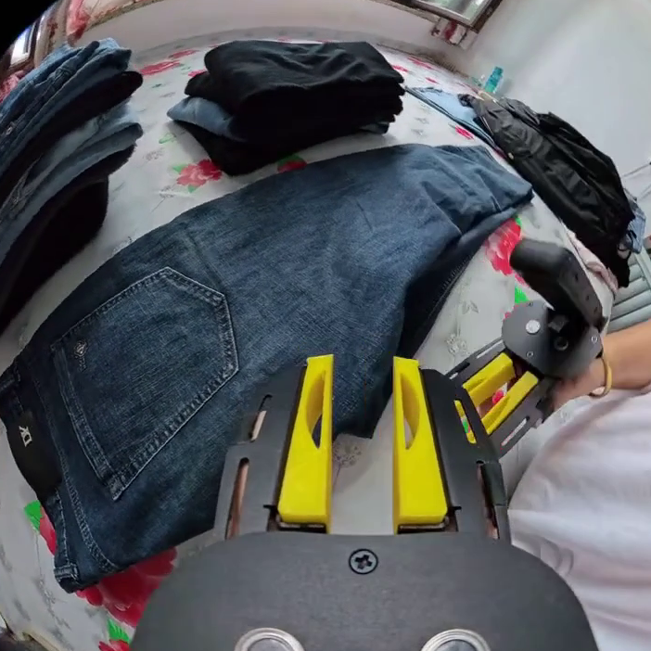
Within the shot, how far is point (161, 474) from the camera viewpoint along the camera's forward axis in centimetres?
18.9

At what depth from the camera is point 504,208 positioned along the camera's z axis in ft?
1.38

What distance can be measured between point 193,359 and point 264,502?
0.22 meters

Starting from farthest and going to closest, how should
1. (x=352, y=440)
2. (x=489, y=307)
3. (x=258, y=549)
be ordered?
1. (x=489, y=307)
2. (x=352, y=440)
3. (x=258, y=549)

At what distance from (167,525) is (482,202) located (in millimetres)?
618

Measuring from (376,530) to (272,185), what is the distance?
0.45 metres

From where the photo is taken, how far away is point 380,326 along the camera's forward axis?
271mm

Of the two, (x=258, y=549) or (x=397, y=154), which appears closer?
(x=258, y=549)

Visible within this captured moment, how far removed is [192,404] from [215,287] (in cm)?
12.6

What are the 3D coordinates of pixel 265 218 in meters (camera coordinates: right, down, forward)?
(-0.080, -0.138, 0.324)

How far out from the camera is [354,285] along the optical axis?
0.29 metres

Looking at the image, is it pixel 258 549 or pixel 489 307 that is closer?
pixel 258 549

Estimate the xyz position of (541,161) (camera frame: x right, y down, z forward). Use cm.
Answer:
(59.7, -51.5, 51.2)

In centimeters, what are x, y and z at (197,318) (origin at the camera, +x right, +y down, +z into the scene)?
(-13.7, -1.0, 26.7)

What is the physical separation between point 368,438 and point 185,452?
0.583 ft

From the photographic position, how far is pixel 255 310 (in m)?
0.28

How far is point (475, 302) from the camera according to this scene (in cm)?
32.5

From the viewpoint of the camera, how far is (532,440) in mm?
247

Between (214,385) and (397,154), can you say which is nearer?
(214,385)

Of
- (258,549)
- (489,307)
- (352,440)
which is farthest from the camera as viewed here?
(489,307)

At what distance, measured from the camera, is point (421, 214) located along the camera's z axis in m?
0.34

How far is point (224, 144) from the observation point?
0.32 meters
